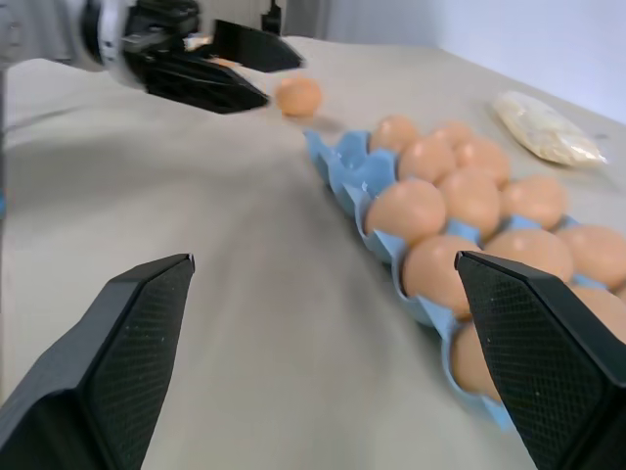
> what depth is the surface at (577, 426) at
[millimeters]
The camera is 60 millimetres from the surface at (577, 426).
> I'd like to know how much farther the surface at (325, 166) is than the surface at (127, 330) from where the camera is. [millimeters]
222 millimetres more distance.
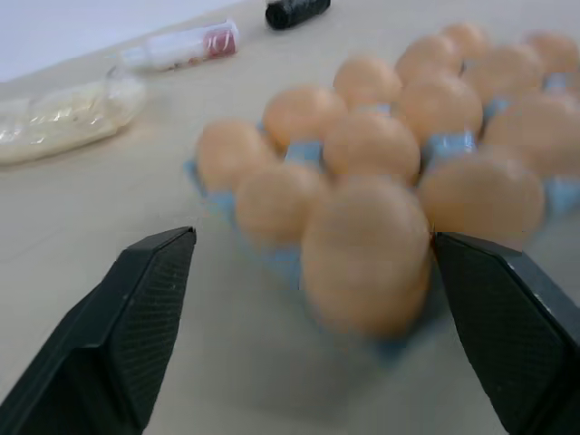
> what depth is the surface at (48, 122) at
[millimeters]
The camera is 305 millimetres from the surface at (48, 122).
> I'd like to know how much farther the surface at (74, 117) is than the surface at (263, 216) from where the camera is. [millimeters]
193 millimetres more distance.
